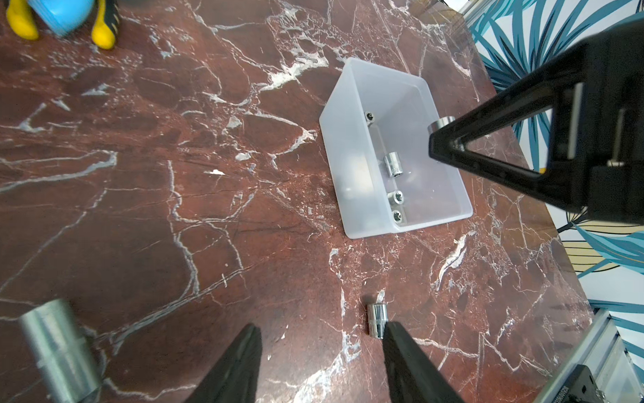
(1) Report the point-to-point distance between the spot at pixel (342, 257) and the loose socket at (377, 320). (in centimeters) Digits only.
Solution: 5.9
(2) Between the spot at pixel (270, 377) and the loose socket at (377, 320), which is further from where the shot was taken?
Solution: loose socket at (377, 320)
(3) which is deeper the spot at pixel (533, 132) or the spot at pixel (330, 137)
Solution: spot at pixel (533, 132)
(4) the depth at the spot at pixel (596, 352), in centimeters? Digits only.
Solution: 40.2
(5) How distant is the spot at pixel (330, 137) from the spot at pixel (596, 352), in centimeters? Digits only.
Solution: 57.9
(6) depth of the spot at pixel (255, 19) relative to the spot at pixel (342, 257), how much more
(in centimeters) Digits only.
Solution: 3.5
(7) Work out how far the spot at pixel (487, 351) is from the camera's viewpoint. (in centimeters) Digits only.
Solution: 27.9
(8) Roughly how far is the spot at pixel (533, 132) from the spot at pixel (270, 377) in the actual scene, in centimeters? Digits only.
Solution: 72.0
